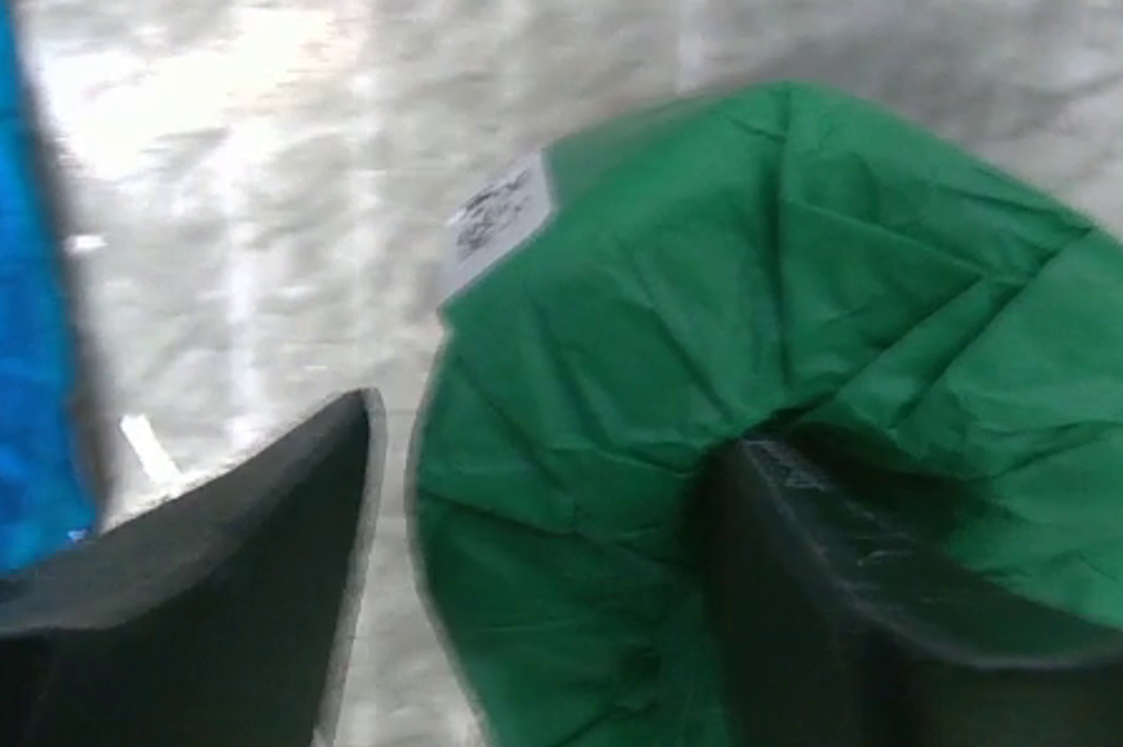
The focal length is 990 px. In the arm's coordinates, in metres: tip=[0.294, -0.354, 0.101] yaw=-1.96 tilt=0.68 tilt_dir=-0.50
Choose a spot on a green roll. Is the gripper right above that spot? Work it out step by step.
Green roll: at (773, 259)
Going straight down, the gripper lands at: (534, 421)
Error right in the picture ~ 0.028 m
Error up in the picture ~ 0.029 m
Picture right, in the arm's axes = (cos(yaw), sin(yaw)) = (cos(-1.96), sin(-1.96)) = (-0.379, -0.925)
Picture up, in the arm's axes = (-sin(yaw), cos(yaw)) = (0.925, -0.379)
Move = error right * picture right + error up * picture up = 0.028 * (-0.379, -0.925) + 0.029 * (0.925, -0.379) = (0.016, -0.037) m
New position = tip + move = (0.294, -0.354) + (0.016, -0.037) = (0.310, -0.391) m
Length of the move = sqrt(0.016**2 + (-0.037)**2) = 0.040 m
Lined up (within 0.02 m)? 0.040 >= 0.02, so no
